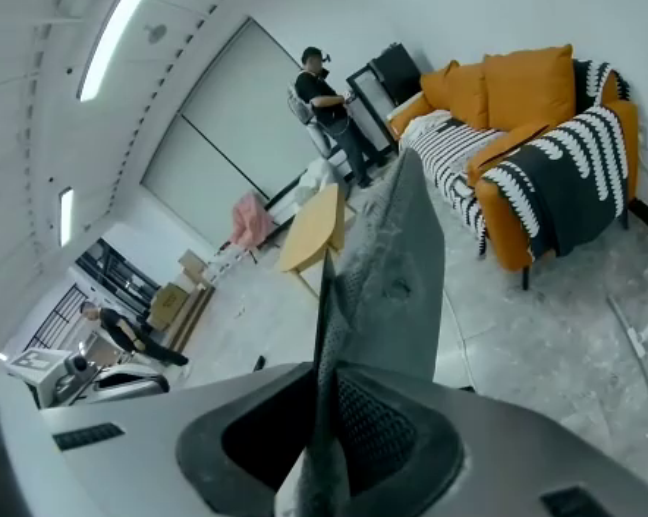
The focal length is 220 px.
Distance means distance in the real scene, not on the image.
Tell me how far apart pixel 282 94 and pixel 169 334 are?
15.517 ft

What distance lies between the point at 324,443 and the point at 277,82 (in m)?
3.46

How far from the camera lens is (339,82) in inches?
87.53

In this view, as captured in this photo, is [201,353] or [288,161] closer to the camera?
[201,353]

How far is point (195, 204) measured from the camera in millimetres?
3717

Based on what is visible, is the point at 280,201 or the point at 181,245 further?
the point at 181,245

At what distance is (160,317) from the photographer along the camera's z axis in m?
4.22

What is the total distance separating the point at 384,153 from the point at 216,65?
104.01 inches

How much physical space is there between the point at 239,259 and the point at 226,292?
64.6 cm

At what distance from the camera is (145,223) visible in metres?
3.87

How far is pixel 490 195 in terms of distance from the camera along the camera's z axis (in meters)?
0.53

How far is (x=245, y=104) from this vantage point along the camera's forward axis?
2666 mm

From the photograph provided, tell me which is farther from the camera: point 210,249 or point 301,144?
point 210,249

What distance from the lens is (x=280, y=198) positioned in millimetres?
3513

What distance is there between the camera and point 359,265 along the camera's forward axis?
0.366ft

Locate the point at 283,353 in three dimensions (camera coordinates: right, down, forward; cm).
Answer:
(-29.6, 70.3, 155.1)

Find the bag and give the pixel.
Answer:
(390, 265)

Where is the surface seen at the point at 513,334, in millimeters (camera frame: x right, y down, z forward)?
(723, 290, 673)
